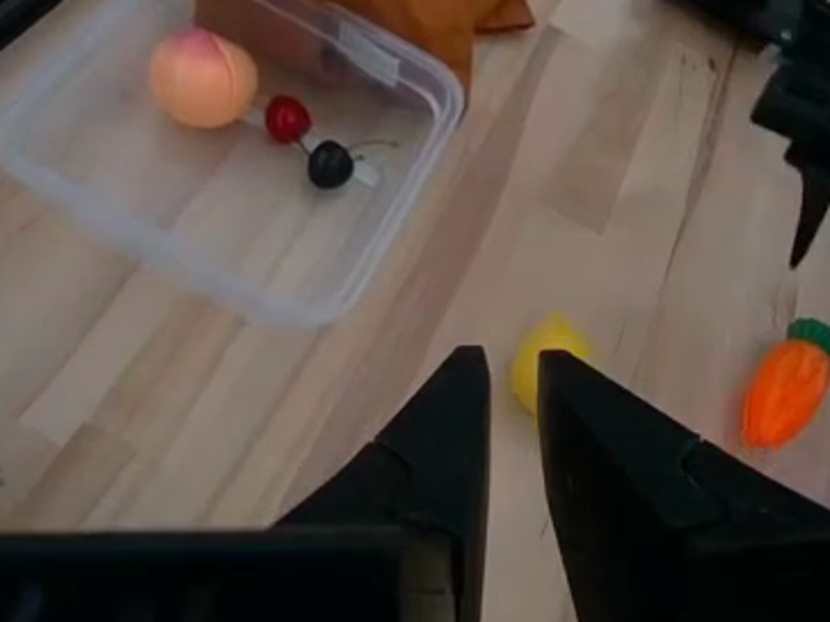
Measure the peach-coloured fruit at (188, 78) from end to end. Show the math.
Physical size ≈ 5.2 cm
Edges: (149, 78), (257, 78)
Size in pixels = 257 - 149 = 108 px
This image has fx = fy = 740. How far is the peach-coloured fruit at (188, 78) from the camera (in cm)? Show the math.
Depth = focal length * physical size / size in pixels = 740 * 5.2 / 108 = 35.6 cm
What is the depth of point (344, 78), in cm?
41.6
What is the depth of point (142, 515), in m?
0.307
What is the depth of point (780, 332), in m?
0.465
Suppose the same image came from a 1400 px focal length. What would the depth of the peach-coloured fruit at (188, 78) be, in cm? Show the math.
Depth = focal length * physical size / size in pixels = 1400 * 5.2 / 108 = 67.4 cm
